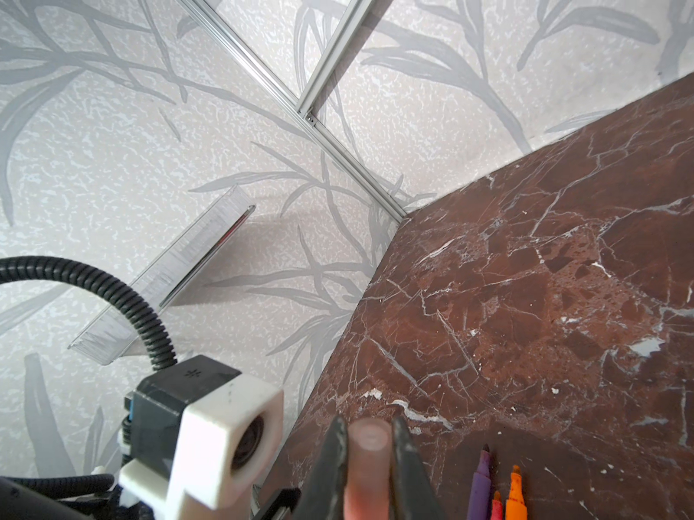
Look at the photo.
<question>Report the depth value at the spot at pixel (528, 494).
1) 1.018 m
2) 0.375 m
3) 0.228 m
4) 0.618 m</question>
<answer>3)</answer>
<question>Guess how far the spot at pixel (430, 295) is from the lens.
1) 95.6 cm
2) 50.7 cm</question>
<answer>2)</answer>
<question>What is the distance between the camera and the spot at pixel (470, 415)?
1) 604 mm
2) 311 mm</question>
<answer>2)</answer>
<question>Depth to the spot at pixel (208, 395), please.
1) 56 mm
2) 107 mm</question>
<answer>2)</answer>
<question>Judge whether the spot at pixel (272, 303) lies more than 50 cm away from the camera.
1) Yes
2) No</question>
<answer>1)</answer>
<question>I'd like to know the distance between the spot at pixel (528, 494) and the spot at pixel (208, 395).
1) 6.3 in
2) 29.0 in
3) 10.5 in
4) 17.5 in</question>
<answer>3)</answer>
